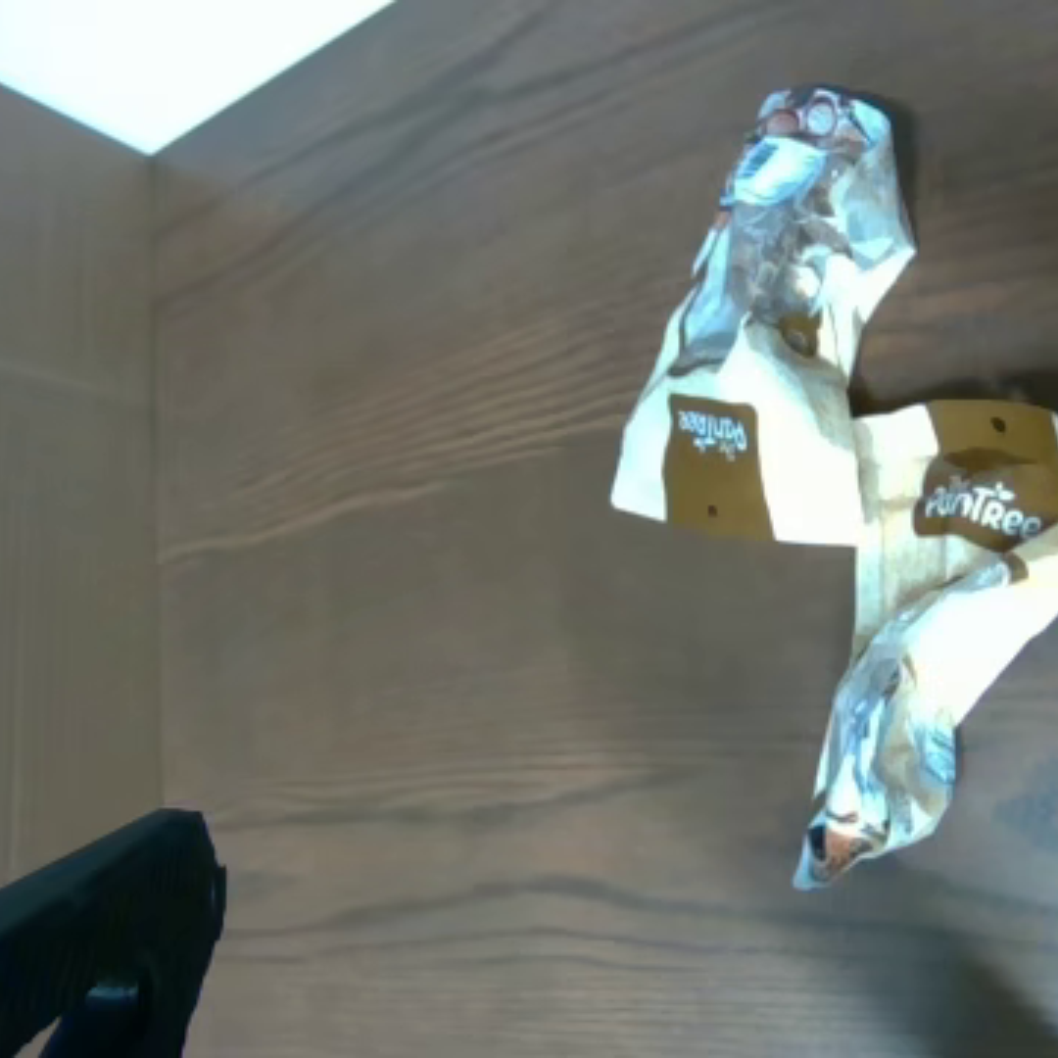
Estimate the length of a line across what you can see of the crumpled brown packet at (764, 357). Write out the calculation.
Real size ≈ 22.0 cm
Opposite edges: (729, 533), (819, 90)
Size in pixels = √((819 - 729)² + (533 - 90)²) = 452 px
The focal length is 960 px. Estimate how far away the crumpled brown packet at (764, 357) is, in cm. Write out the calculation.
Depth = focal length · real size / size in pixels = 960 · 22.0 / 452 = 46.7 cm
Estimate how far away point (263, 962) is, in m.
0.612
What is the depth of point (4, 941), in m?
0.071
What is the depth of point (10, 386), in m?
0.653
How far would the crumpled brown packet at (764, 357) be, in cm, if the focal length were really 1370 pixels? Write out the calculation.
Depth = focal length · real size / size in pixels = 1370 · 22.0 / 452 = 66.7 cm
